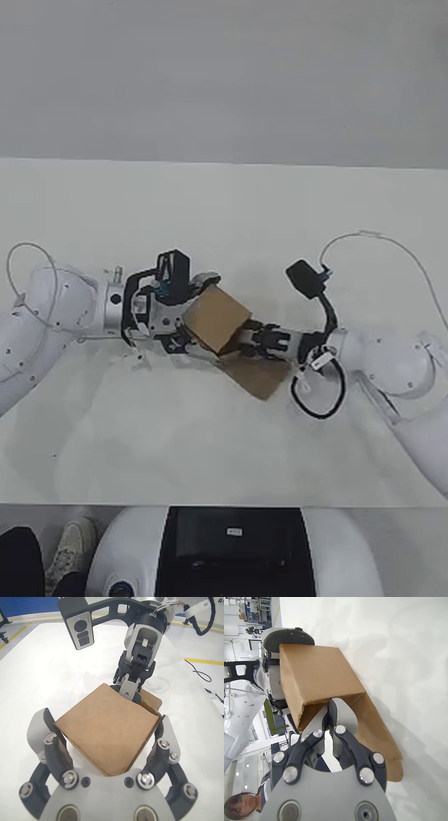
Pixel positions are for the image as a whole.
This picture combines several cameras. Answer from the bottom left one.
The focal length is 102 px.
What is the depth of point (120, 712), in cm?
11.1
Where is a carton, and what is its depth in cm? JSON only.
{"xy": [106, 724], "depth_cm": 10.2}
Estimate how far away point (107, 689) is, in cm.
13.1
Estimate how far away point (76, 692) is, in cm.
22.8
